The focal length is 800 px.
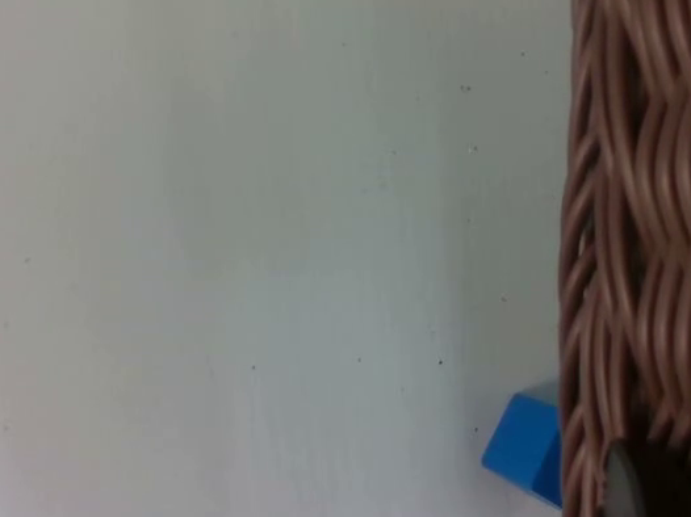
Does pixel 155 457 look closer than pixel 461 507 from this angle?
Yes

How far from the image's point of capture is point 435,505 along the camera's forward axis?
27.0 centimetres

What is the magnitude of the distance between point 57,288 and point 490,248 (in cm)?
13.9

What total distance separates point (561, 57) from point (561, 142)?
0.029 meters

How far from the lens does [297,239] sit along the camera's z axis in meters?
0.243

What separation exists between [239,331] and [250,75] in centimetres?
7.4

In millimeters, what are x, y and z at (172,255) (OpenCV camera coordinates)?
(-48, -1, 227)

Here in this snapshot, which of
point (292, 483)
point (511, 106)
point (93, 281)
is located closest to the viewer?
point (93, 281)

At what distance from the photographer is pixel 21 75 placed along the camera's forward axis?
208mm

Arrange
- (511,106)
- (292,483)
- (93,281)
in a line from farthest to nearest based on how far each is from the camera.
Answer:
(511,106), (292,483), (93,281)

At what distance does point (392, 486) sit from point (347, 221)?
88 millimetres

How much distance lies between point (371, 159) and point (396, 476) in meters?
0.104

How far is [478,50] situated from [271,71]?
0.242 ft

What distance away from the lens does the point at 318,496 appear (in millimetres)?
251

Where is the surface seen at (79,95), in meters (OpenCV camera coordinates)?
(-0.069, -0.042, 0.214)

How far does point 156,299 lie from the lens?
0.226 meters

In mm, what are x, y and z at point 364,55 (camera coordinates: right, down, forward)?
(6, -62, 249)

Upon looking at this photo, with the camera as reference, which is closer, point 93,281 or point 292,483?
point 93,281

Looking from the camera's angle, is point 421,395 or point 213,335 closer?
point 213,335

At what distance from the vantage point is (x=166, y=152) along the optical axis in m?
0.225

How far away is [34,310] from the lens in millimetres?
213

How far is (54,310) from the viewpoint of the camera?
21.5 cm

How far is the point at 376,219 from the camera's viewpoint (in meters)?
0.254
